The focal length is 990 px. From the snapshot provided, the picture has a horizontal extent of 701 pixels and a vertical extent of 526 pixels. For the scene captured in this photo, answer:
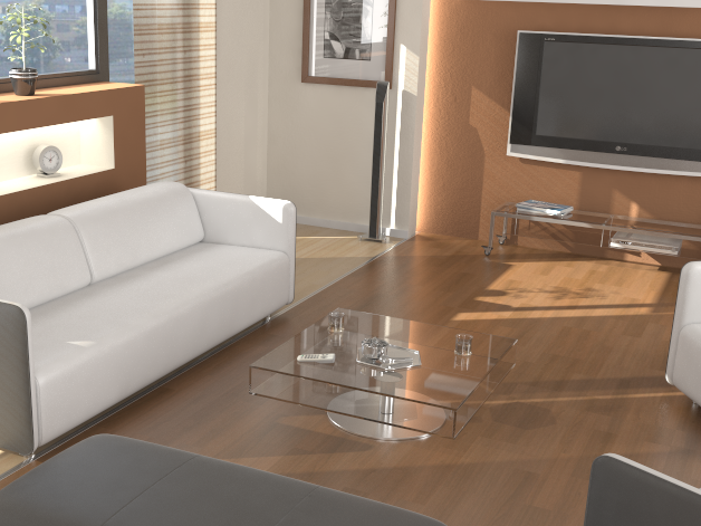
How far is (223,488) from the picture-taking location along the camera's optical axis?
2964mm

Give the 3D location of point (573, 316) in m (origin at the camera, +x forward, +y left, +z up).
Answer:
(5.89, -1.31, -0.32)

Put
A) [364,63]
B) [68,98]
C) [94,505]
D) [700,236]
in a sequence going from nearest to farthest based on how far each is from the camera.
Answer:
[94,505] → [68,98] → [700,236] → [364,63]

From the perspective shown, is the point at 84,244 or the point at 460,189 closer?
the point at 84,244

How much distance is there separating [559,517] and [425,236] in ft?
13.9

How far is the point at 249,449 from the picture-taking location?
400cm

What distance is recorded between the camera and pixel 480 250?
7.31m

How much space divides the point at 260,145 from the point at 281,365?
3.95 m

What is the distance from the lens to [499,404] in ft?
15.0

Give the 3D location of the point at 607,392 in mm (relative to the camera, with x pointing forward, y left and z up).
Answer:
(4770, -1229, -620)

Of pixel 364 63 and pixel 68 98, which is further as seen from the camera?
pixel 364 63

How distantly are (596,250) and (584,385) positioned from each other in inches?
103

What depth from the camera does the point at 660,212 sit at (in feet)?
23.1

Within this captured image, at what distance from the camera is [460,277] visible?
6.60m

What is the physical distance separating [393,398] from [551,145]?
3548 mm

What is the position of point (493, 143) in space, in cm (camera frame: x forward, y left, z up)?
(740, -106, 88)

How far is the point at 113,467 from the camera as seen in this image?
3.07 metres

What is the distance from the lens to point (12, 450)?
3.77 metres

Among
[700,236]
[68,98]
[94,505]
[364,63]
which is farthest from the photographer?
[364,63]

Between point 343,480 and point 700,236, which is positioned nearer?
point 343,480

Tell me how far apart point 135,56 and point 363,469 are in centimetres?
334

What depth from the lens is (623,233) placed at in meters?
6.98

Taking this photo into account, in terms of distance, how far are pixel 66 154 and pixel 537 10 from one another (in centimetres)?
342
